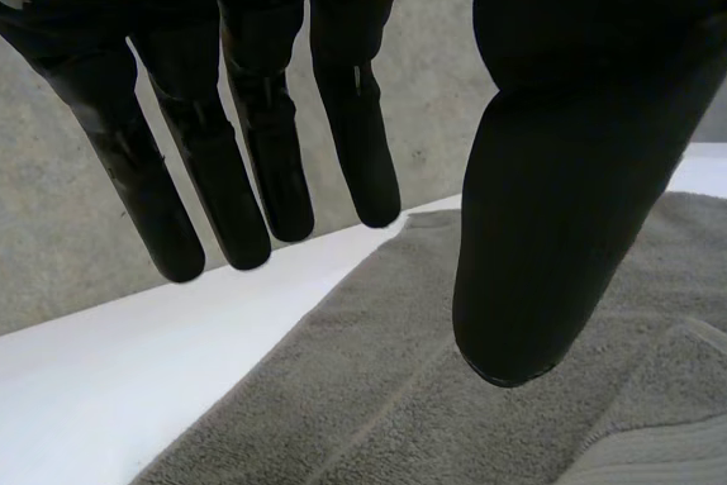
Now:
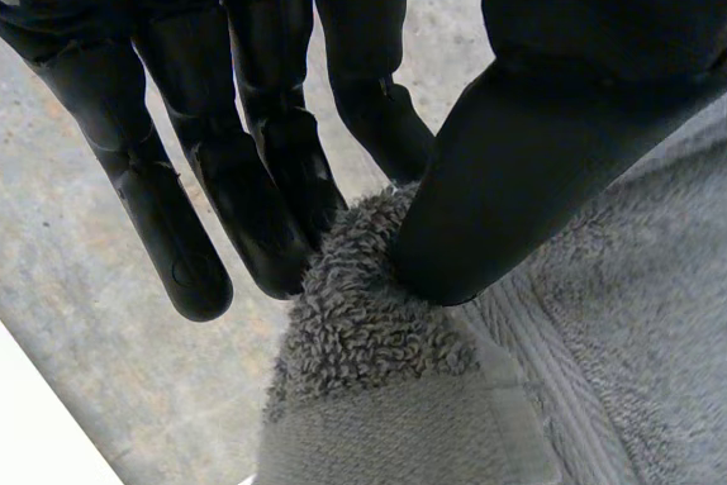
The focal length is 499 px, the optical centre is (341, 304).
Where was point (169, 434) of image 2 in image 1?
out of view
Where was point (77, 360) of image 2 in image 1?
out of view
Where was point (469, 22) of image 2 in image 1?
out of view
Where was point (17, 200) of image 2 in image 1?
out of view
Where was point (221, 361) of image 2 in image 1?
out of view
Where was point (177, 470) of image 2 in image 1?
out of view
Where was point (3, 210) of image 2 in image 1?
out of view
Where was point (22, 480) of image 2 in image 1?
out of view
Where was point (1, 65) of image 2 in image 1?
out of view
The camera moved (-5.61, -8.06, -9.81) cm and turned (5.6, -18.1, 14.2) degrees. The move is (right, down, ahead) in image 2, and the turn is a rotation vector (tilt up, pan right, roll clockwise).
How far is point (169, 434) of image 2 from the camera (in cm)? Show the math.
Same point in image 1: out of view, so can't triangulate
Depth by eye ≈ 74.0 cm
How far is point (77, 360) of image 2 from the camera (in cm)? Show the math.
Same point in image 1: out of view, so can't triangulate
Depth by eye ≈ 70.7 cm
